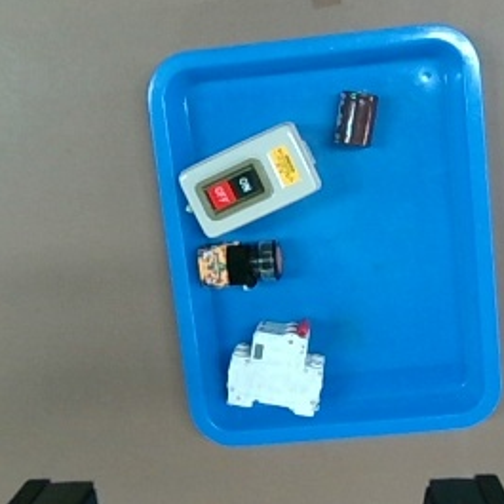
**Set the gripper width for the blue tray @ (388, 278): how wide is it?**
~0.264 m

